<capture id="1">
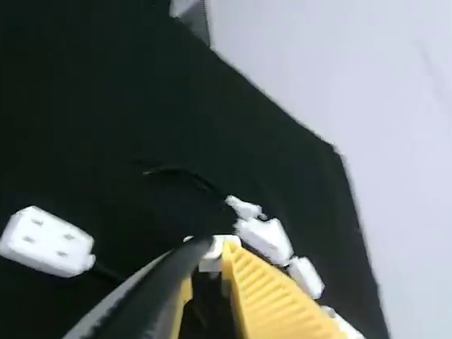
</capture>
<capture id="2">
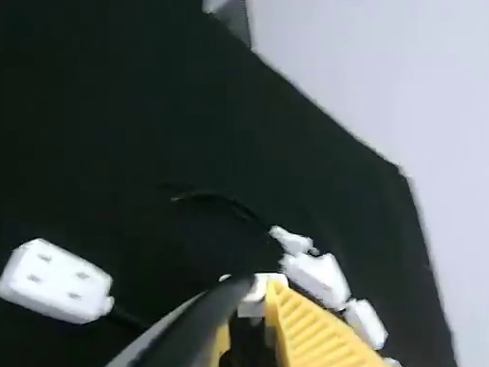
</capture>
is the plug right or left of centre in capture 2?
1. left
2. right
1
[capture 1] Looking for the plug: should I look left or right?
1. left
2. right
1
